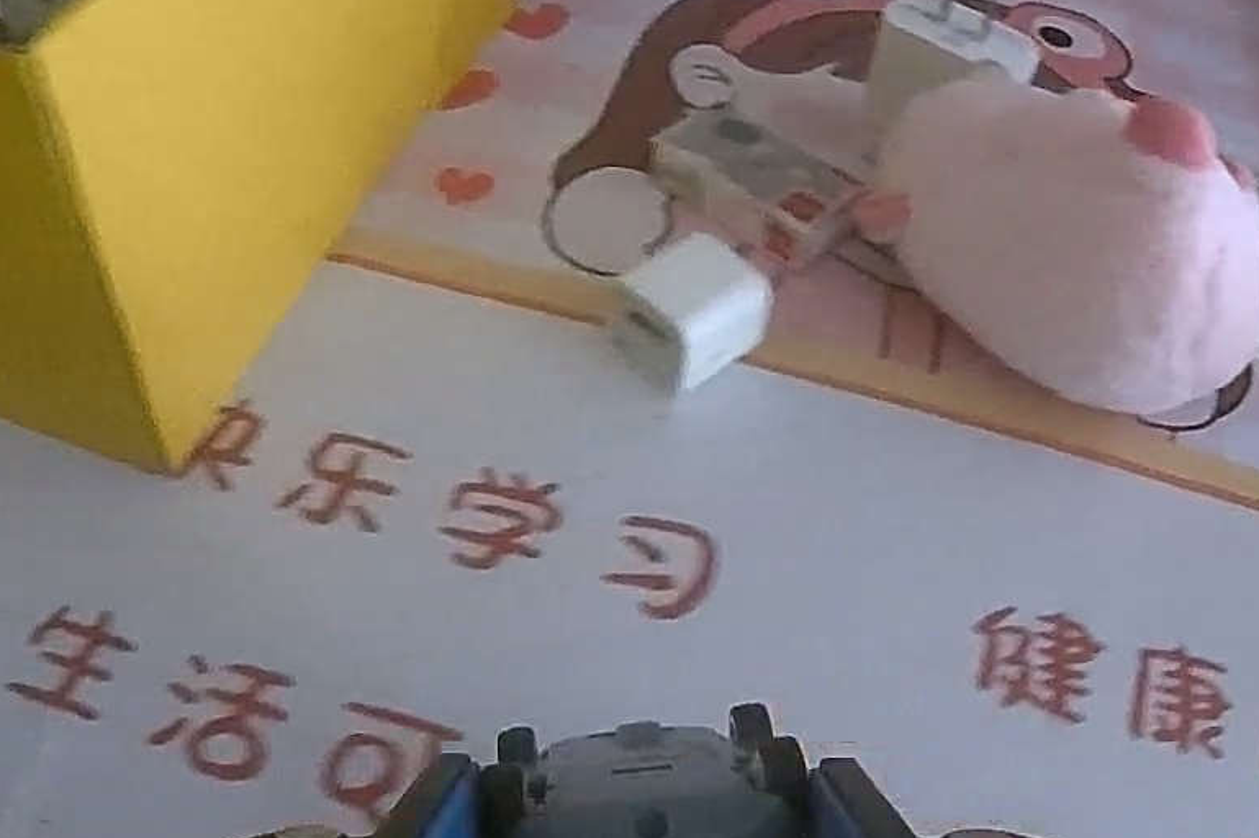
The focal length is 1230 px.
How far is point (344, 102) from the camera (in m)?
0.297
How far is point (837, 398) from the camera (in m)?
0.301
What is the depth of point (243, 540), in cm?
26.4
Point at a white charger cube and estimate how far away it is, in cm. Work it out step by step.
Pixel: (691, 310)
Edges: (624, 355), (755, 267)
Span in the image = √((755 − 624)² + (355 − 267)²) = 158 px
Physical span ≈ 3.8 cm
Depth = focal length × physical span ÷ span in the image = 1230 × 3.8 ÷ 158 = 29.6 cm
